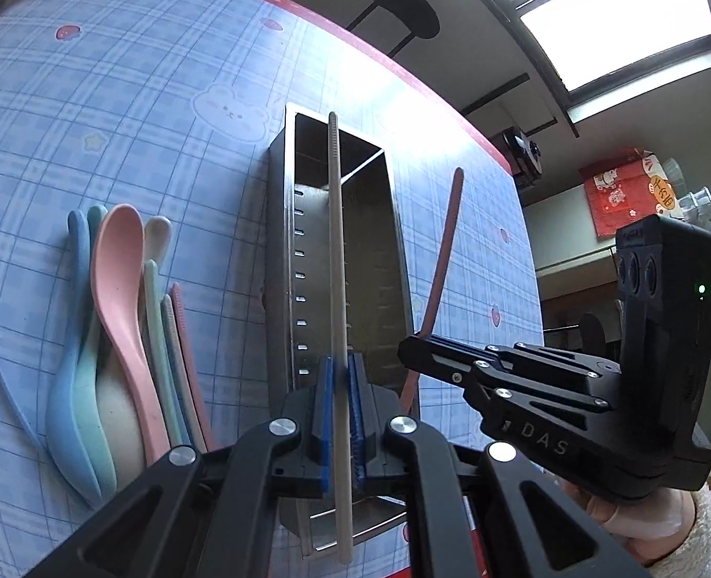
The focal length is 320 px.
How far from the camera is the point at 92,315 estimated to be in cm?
12.1

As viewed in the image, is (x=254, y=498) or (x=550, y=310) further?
(x=550, y=310)

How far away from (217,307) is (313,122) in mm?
151

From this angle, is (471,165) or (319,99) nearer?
(319,99)

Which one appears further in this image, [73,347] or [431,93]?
[431,93]

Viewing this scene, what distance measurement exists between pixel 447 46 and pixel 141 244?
1323 millimetres

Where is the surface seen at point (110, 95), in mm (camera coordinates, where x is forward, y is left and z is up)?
(148, 177, 143)

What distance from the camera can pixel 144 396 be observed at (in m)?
0.119

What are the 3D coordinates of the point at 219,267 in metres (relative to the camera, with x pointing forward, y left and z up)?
(0.187, 0.085, 0.014)

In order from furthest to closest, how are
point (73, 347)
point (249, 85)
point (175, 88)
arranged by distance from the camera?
point (249, 85) → point (175, 88) → point (73, 347)

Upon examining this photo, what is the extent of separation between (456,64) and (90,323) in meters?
1.427

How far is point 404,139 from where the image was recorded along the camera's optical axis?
362mm

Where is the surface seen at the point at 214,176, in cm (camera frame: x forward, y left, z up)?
(19.7, 9.7, 7.9)

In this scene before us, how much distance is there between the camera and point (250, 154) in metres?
0.219

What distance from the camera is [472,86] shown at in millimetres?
1132

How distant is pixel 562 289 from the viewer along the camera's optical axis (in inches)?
69.94

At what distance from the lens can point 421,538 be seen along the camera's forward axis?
4.5 centimetres

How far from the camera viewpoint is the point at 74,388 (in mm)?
102

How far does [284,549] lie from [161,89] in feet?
1.153

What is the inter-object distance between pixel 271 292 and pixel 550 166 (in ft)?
6.442

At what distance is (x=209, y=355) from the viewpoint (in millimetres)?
170

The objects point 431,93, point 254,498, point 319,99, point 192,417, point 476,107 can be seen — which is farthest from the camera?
point 476,107

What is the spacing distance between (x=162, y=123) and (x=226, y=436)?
0.216m
